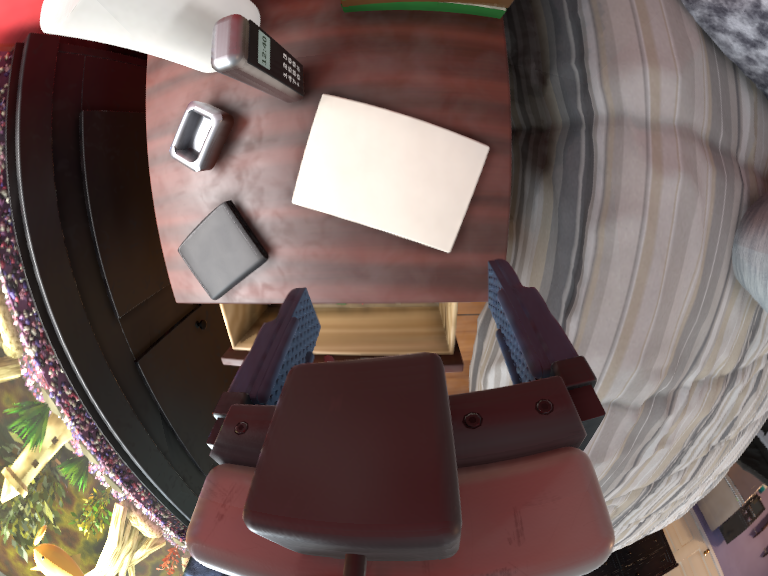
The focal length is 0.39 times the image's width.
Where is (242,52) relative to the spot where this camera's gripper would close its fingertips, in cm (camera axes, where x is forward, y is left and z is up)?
(-1.7, 10.2, 16.1)

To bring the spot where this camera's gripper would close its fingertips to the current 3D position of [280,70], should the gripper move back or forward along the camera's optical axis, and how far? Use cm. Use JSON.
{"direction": "forward", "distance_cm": 4.4}

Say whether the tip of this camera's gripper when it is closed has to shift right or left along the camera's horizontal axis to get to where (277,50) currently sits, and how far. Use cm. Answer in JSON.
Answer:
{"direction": "left", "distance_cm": 9.8}

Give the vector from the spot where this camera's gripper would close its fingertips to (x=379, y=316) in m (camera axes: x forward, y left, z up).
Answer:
(0.420, 0.016, -0.051)

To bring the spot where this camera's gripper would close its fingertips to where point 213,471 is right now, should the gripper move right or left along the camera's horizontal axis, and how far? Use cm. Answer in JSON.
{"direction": "left", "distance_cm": 5.1}

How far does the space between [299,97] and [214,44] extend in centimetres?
14.1

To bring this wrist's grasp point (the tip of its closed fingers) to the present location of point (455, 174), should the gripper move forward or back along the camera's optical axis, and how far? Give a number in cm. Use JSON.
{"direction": "forward", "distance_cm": 14.0}

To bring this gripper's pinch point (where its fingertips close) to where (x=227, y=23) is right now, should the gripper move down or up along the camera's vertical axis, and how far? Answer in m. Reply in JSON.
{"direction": "up", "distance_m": 0.181}

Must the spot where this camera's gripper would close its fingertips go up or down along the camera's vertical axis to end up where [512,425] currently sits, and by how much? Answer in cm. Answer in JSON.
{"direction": "down", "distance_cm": 2.7}

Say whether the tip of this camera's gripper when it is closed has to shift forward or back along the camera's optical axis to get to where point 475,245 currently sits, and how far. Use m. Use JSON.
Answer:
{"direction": "forward", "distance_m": 0.178}

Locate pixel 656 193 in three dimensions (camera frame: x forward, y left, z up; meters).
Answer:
(0.226, -0.304, 0.105)

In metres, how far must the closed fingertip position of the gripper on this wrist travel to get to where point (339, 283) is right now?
0.21

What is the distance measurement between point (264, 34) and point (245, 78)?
4.1cm

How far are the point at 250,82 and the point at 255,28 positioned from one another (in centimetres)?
4.7

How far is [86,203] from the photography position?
34.3cm

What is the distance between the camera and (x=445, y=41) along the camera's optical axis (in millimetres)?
245

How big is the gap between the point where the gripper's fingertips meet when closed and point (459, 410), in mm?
96

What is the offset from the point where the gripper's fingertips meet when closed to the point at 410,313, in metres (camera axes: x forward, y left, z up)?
(0.426, -0.044, -0.046)

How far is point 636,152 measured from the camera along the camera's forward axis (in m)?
0.23

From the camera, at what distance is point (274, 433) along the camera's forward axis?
44 mm
